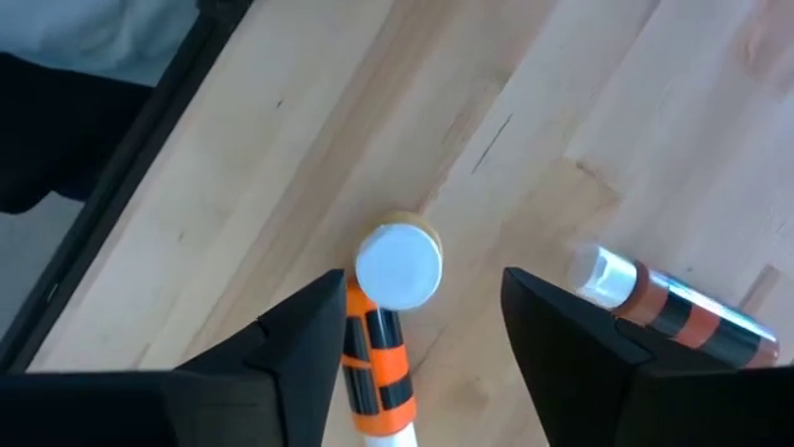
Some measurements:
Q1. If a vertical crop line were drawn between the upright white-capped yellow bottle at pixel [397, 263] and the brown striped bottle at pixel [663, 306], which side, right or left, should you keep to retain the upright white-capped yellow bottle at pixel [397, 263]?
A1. left

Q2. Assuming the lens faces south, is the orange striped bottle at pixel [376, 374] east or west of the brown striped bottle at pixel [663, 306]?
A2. east

